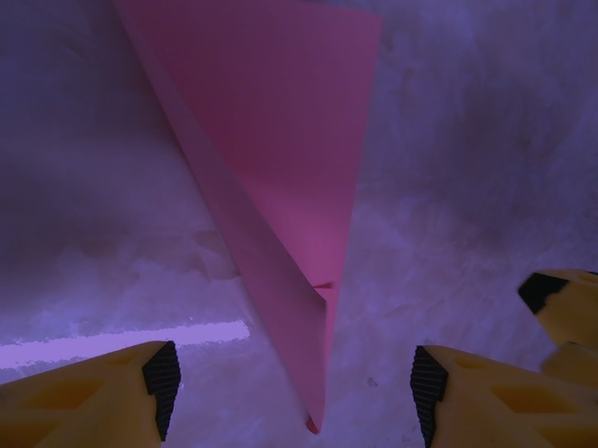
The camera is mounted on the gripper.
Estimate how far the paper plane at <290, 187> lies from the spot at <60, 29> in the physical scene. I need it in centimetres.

approx 9.0 cm

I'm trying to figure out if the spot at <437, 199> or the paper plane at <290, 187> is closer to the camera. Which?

That's the paper plane at <290, 187>.

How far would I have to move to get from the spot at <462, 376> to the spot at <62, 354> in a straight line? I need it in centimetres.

11.9 cm or so.

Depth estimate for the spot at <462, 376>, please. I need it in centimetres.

About 7.2 cm.

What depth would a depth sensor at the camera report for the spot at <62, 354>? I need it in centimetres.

Close to 11.8 cm.

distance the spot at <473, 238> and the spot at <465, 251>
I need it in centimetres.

Just about 1.0 cm.

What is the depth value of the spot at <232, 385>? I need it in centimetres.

16.1 cm or so.

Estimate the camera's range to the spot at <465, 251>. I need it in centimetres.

Roughly 24.2 cm from the viewpoint.

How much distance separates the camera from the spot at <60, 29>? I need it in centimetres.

About 9.8 cm.

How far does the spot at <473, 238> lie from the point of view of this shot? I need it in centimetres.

I'd say 24.4 cm.

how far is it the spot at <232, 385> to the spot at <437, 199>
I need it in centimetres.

approx 14.8 cm

